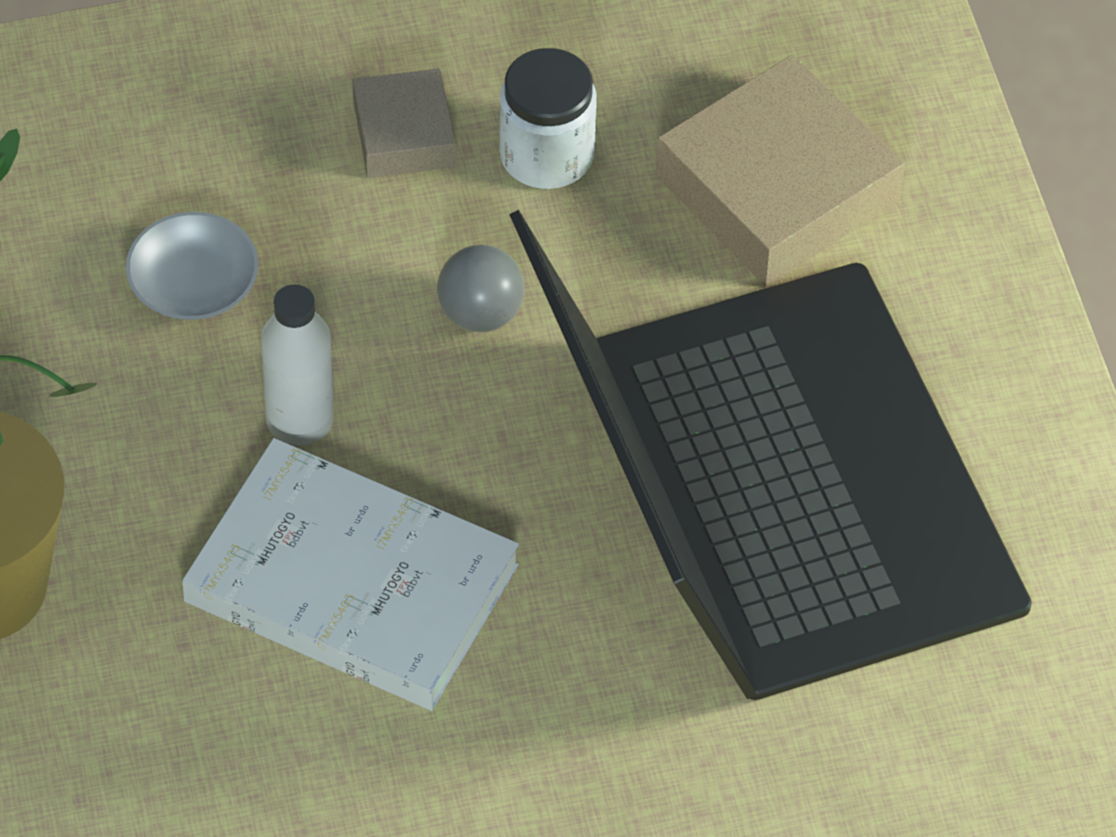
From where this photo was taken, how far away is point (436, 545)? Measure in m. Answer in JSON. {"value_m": 3.40}
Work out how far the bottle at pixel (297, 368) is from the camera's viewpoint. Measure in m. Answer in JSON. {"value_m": 3.40}
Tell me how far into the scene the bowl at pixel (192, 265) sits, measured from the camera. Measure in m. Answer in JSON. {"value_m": 3.57}
